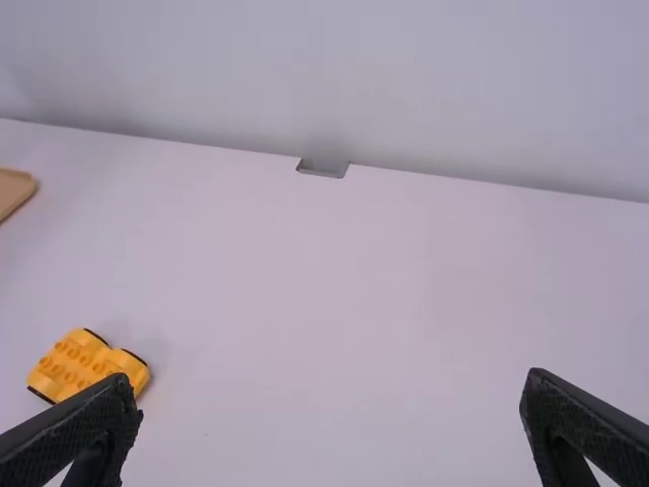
Estimate the camera's range to point (x=430, y=405). Use centimetres. Digits only.
30.4
Of point (x=148, y=130) and point (x=54, y=439), which one is farther from the camera?
point (x=148, y=130)
Tell me the distance from the viewpoint to point (x=569, y=191). Use centimetres. Digits only.
47.2
If you stretched a string from point (x=223, y=446) straight to point (x=91, y=409), how long would it be? Use centimetres. Digits only.
24.9
I'm trying to tell which is farther from the camera, point (x=487, y=345) or point (x=91, y=409).
point (x=487, y=345)
Would you say point (x=223, y=446) lies more than 20 cm from where the camera is? (Y/N)
Y
